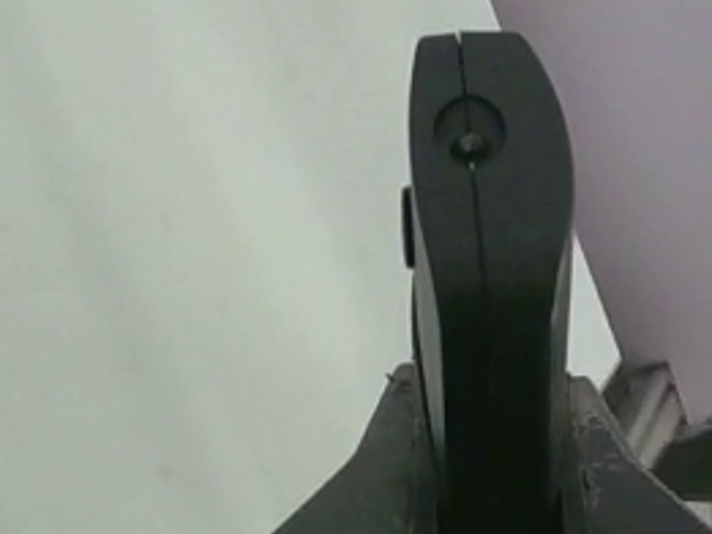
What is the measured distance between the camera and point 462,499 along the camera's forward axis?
90 mm

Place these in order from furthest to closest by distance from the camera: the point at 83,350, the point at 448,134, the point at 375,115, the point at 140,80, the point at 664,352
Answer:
the point at 664,352 > the point at 375,115 > the point at 140,80 > the point at 83,350 > the point at 448,134

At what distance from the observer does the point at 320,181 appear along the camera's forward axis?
1.586 feet

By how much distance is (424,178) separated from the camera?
8.5cm

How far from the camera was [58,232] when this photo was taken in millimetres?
352

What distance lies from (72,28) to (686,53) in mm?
479

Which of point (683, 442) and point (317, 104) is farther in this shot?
point (317, 104)

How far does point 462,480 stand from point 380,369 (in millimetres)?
397

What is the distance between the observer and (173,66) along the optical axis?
1.375 feet

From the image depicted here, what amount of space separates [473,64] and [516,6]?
710 millimetres

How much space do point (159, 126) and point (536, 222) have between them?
337 mm

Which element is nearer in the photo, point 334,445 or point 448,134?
point 448,134

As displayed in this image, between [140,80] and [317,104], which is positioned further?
[317,104]

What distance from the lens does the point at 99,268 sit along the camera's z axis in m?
0.36

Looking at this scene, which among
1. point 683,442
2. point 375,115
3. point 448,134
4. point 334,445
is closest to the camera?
point 448,134

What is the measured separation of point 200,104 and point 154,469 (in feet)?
0.48

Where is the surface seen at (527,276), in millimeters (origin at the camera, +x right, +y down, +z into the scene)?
(13, 1, 80)

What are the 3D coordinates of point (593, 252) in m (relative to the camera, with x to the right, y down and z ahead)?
(0.182, -0.011, 0.802)

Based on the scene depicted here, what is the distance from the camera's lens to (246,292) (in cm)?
42.1

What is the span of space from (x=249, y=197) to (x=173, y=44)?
0.07m

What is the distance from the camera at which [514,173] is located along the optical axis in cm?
8.4

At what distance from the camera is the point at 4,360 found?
322 mm

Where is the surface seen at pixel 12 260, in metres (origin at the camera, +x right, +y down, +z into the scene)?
(-0.100, -0.002, 0.334)
